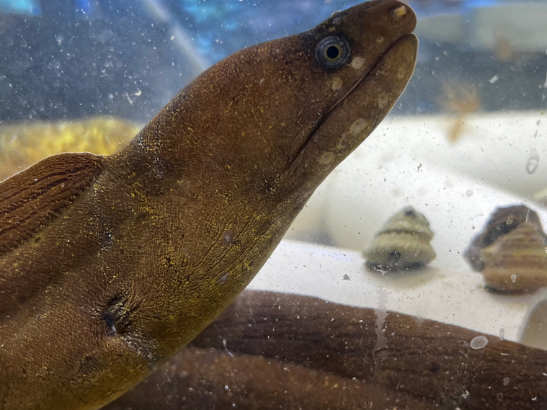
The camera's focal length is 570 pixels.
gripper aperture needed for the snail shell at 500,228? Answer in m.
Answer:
0.021 m.
